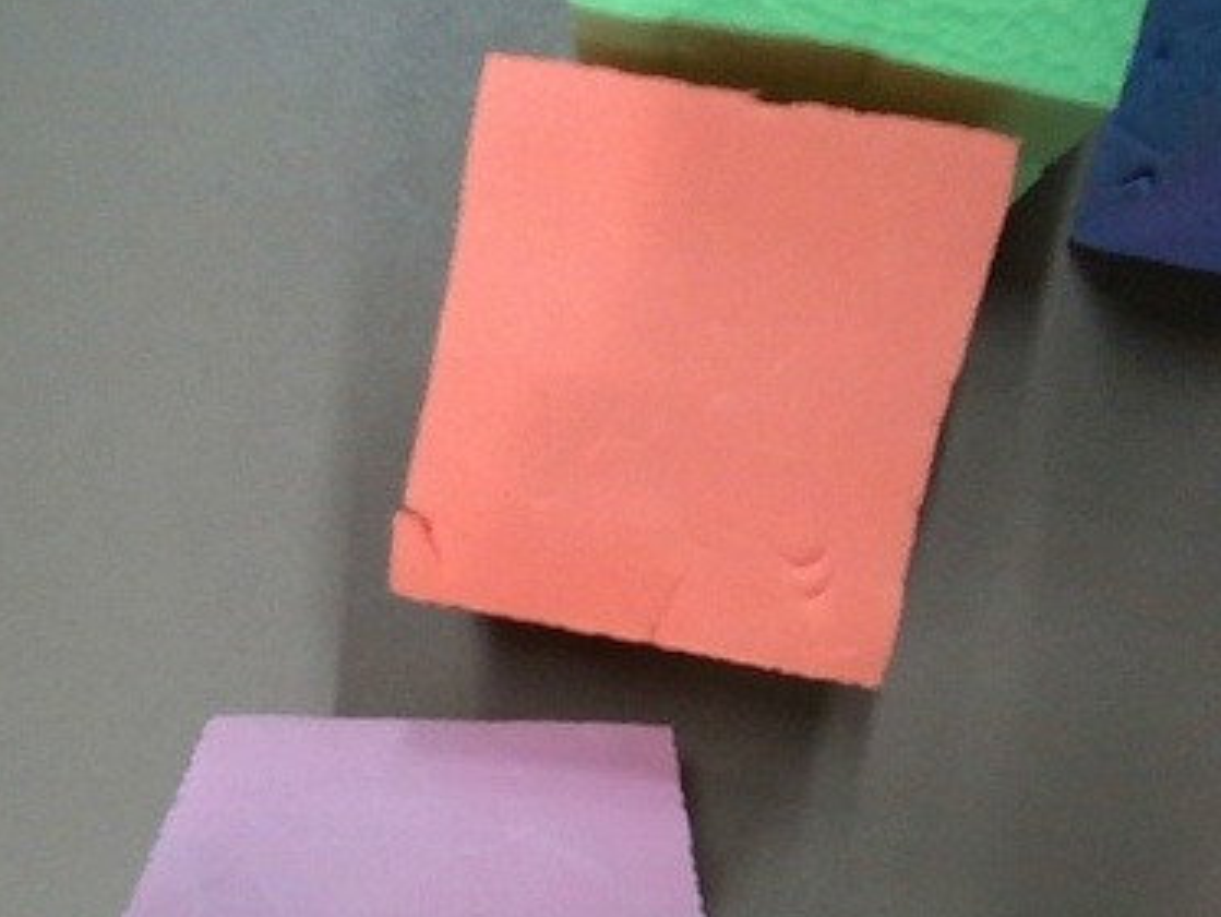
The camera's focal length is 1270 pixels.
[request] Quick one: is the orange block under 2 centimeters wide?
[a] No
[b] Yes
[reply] a
